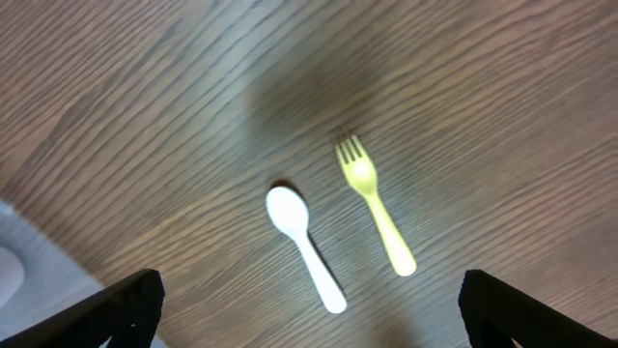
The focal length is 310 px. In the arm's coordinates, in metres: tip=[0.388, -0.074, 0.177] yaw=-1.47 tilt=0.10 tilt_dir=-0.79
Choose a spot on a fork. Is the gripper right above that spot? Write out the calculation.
Fork: pixel (354, 160)
Where the gripper would land: (290, 137)
Error right in the picture ≈ 0.054 m
Error up in the picture ≈ -0.020 m
Picture right, in the arm's axes = (cos(yaw), sin(yaw)) = (cos(-1.47), sin(-1.47)) = (0.101, -0.995)
Picture up, in the arm's axes = (-sin(yaw), cos(yaw)) = (0.995, 0.101)
Move = error right · picture right + error up · picture up = 0.054 · (0.101, -0.995) + (-0.020) · (0.995, 0.101) = (-0.014, -0.056) m
Target = tip + move = (0.388, -0.074) + (-0.014, -0.056) = (0.374, -0.130) m
Distance to move = √((-0.014)² + (-0.056)²) = 0.058 m
Lined up (within 0.02 m)? 0.058 ≥ 0.02, so no
